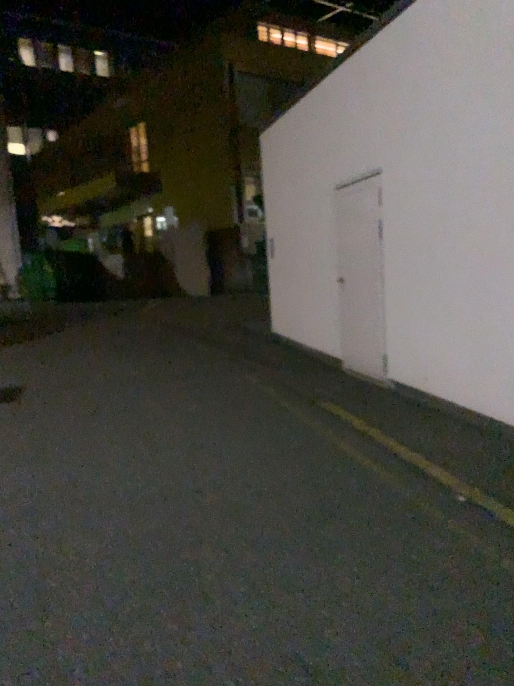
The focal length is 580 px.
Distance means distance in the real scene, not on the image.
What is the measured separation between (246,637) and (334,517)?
42.8 inches

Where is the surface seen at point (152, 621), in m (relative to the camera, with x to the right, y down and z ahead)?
(-0.41, 1.13, 2.27)

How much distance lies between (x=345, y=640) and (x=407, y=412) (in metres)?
2.95

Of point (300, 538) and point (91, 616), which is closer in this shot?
point (91, 616)

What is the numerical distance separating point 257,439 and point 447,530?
180cm

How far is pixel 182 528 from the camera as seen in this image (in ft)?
9.94

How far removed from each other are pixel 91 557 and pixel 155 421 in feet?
7.37

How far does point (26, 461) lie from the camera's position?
13.5 ft

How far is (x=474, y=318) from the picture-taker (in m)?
4.25

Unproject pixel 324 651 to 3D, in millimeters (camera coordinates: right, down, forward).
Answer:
(245, 1134, 2072)

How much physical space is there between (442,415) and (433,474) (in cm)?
115

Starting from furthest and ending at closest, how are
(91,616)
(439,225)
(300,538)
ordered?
(439,225), (300,538), (91,616)

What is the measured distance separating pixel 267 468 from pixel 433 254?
221cm

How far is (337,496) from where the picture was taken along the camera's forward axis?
3404 mm

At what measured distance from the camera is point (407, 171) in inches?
196

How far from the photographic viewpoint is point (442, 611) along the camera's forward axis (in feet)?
7.51

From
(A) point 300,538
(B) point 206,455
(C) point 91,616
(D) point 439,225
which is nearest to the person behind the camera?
(C) point 91,616

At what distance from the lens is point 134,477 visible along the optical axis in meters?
3.73

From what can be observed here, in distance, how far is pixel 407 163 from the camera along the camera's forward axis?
4969mm

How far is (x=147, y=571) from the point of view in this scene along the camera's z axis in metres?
2.63

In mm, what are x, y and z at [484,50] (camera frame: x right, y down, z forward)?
(1537, -1911, 3875)
